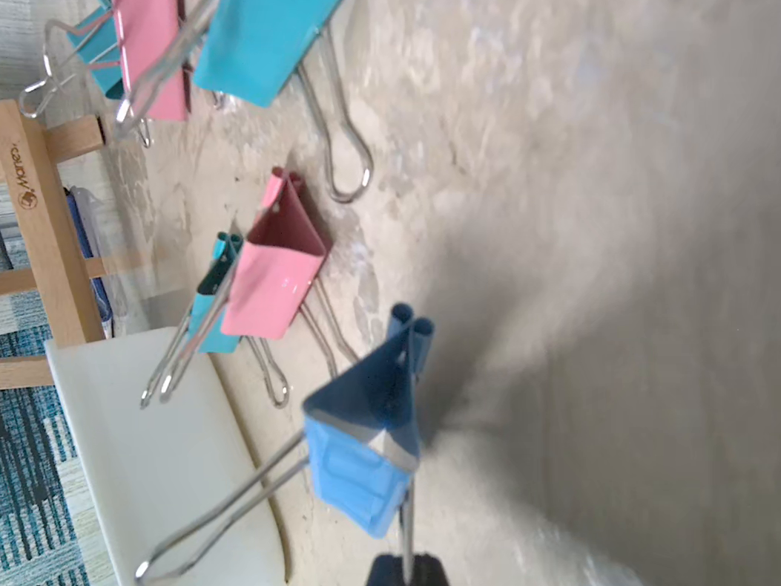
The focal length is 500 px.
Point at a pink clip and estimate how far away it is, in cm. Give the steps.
Location: (284, 250)
Endpoints: (243, 246), (316, 275)
Apparent span = √((316 - 243)² + (275 - 246)²) = 79 px
True span ≈ 2.0 cm
Depth = focal length × true span / apparent span = 500 × 2.0 / 79 = 12.7 cm
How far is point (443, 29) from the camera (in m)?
0.087
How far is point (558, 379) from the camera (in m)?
0.086
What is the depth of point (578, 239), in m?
0.076
